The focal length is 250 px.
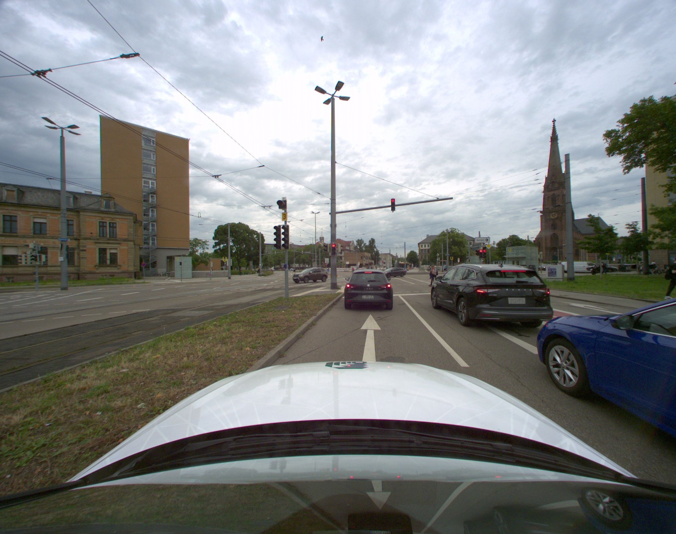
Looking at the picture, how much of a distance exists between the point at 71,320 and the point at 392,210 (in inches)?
633

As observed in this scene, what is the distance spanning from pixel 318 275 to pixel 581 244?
25.3 meters

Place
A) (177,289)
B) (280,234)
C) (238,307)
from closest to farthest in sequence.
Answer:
(238,307) < (280,234) < (177,289)

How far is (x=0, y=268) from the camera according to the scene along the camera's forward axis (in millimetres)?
33432

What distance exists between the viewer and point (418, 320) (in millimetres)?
7169

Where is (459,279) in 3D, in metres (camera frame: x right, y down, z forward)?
(3.28, 0.40, 7.10)

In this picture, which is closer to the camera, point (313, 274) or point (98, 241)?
point (313, 274)

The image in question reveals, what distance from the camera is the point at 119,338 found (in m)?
5.80

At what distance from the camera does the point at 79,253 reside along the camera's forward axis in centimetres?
3786

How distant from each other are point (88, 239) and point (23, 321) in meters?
41.3

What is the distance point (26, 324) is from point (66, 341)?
423 cm

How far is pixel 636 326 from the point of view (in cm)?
236

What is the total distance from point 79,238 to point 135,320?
44.5 metres

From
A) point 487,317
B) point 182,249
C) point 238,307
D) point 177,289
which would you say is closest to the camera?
point 487,317

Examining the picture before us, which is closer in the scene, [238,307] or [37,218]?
[238,307]

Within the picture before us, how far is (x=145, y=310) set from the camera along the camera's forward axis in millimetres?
9682

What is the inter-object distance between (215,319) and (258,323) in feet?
5.13

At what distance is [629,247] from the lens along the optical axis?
27137mm

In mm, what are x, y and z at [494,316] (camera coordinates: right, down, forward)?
(3443, 1138, 5738)

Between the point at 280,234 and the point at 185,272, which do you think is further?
the point at 185,272

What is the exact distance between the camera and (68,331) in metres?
6.48

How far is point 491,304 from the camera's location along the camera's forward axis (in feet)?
18.9

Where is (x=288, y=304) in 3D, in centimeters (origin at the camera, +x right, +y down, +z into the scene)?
(-208, 149, 976)
